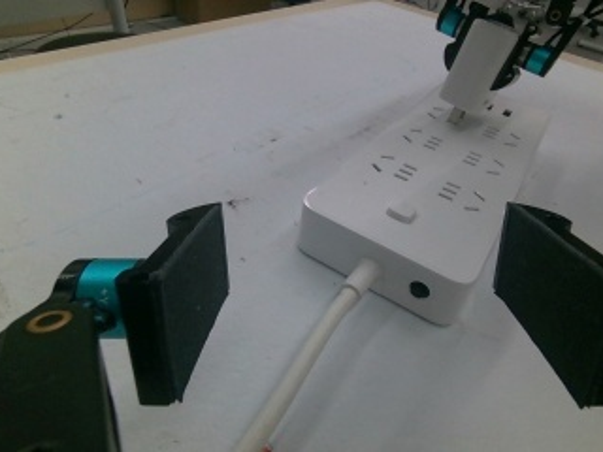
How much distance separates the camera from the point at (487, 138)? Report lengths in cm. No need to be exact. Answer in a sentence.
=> By my estimate, the point at (487, 138) is 26 centimetres from the camera.
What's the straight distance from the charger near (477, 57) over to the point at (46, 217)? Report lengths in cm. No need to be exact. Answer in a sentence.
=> The straight-line distance between the charger near (477, 57) and the point at (46, 217) is 25 centimetres.
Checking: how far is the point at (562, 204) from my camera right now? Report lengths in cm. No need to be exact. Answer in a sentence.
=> The estimated depth of the point at (562, 204) from the camera is 26 centimetres.
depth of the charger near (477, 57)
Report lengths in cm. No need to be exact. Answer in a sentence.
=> The distance between the lens and the charger near (477, 57) is 23 centimetres.
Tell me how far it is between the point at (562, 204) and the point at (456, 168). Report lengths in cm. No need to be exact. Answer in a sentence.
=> As the crow flies, the point at (562, 204) to the point at (456, 168) is 9 centimetres.
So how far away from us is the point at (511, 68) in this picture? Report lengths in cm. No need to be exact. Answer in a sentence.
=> The point at (511, 68) has a depth from the camera of 23 centimetres.
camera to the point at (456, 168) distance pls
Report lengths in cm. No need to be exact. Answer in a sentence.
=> In camera coordinates, the point at (456, 168) has a depth of 23 centimetres.
